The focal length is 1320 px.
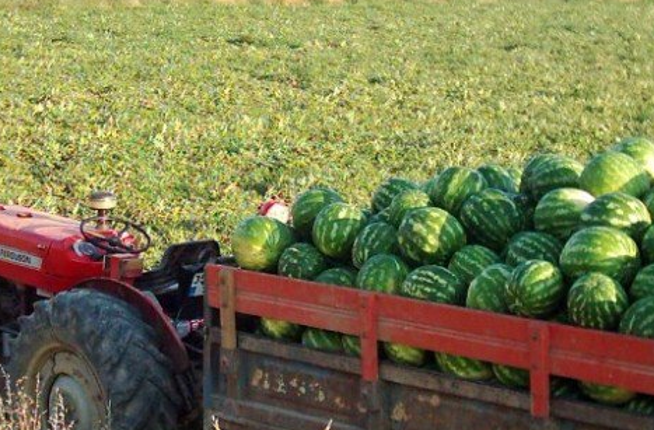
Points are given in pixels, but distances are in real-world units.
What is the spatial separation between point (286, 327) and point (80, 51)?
68.5 ft

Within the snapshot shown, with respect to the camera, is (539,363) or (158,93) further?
(158,93)

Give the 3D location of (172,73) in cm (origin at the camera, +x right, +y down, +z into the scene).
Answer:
(-270, -248, 2300)

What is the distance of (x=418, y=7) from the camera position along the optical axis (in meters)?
41.1

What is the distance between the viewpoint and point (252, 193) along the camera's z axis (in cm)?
1387

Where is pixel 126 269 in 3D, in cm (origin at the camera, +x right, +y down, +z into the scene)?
(-108, 30, 708)

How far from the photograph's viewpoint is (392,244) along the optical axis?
5.69 meters

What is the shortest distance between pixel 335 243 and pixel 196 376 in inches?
45.4

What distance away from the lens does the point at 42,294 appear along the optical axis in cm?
774

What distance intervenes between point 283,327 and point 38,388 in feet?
5.62

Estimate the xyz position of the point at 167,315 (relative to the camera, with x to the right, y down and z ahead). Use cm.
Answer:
(-83, 53, 686)

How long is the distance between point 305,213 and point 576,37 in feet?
89.7

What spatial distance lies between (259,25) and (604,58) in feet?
28.5

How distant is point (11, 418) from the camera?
22.9 ft

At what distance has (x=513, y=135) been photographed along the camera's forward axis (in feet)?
60.2

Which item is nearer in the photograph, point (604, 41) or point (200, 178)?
point (200, 178)

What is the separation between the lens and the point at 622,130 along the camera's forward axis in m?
19.3

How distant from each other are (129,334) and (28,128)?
11210 millimetres

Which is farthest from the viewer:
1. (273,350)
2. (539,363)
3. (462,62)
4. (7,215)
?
(462,62)

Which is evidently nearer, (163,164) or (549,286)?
(549,286)

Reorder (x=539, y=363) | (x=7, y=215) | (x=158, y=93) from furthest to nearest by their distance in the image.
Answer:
(x=158, y=93), (x=7, y=215), (x=539, y=363)

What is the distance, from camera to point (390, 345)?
5.29 m

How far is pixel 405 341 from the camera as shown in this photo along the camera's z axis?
5153 mm
